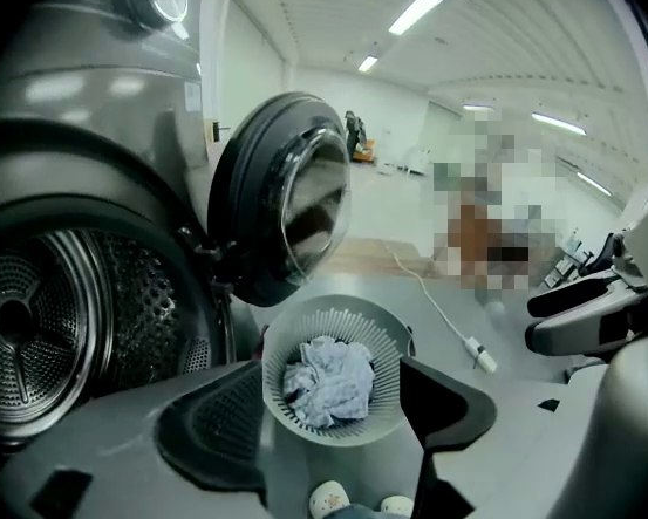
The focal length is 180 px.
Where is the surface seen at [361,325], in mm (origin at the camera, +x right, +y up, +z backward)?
(110, -192, -491)

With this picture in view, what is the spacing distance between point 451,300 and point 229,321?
1052mm

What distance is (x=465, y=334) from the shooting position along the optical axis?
67.1 centimetres

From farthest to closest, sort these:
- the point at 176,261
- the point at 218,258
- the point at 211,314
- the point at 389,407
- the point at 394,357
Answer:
the point at 394,357 > the point at 389,407 > the point at 211,314 > the point at 218,258 > the point at 176,261

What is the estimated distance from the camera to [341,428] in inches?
13.24

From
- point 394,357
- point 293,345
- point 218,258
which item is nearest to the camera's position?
point 218,258

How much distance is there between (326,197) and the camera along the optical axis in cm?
37.8

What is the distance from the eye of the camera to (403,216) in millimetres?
2345

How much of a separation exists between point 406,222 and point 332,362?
7.162 ft

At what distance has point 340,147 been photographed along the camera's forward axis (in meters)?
0.361

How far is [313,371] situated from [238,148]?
1.608 feet

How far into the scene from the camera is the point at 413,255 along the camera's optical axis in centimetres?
137.9

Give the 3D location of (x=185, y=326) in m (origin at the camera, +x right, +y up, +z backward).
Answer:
(-0.245, -0.112, -0.255)

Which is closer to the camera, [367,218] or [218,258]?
[218,258]

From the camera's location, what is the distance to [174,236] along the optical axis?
0.566ft

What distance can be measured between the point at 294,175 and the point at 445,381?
0.912ft

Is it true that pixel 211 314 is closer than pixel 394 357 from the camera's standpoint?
Yes

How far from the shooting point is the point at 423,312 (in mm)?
767

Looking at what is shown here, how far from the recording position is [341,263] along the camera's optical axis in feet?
3.769

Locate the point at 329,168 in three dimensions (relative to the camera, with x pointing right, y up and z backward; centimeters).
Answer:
(1.1, 19.2, -35.4)

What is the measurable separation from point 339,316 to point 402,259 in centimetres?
96.7

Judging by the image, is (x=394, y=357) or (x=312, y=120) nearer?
(x=312, y=120)

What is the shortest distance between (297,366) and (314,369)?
5.6cm
